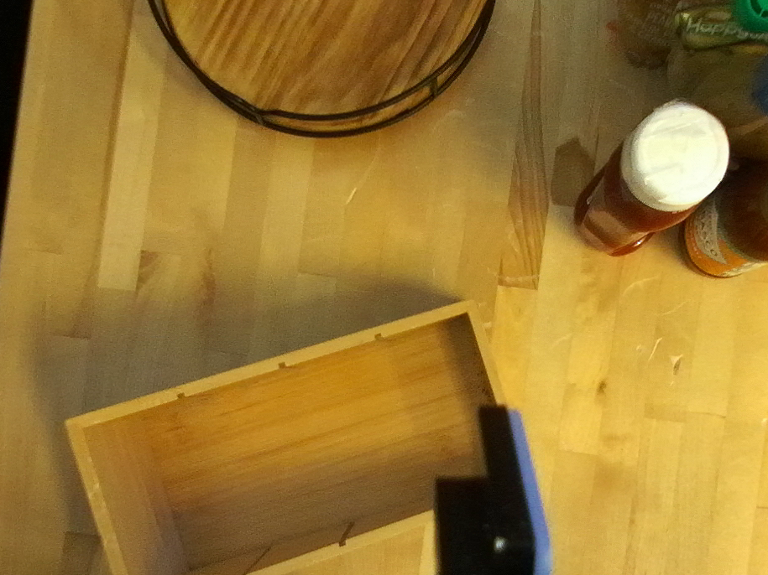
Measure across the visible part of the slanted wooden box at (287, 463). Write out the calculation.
True span: about 26.7 cm
Endpoints: (97, 523), (498, 398)
Span in pixels = sqrt((498 - 97)^2 + (523 - 398)^2) = 420 px
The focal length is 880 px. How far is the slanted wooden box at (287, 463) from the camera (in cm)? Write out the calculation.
Depth = focal length * true span / span in pixels = 880 * 26.7 / 420 = 55.9 cm
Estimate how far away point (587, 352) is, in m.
0.614
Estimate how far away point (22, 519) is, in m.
0.629
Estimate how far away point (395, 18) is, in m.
0.596
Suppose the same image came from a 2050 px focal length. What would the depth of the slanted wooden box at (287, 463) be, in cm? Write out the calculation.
Depth = focal length * true span / span in pixels = 2050 * 26.7 / 420 = 130.3 cm
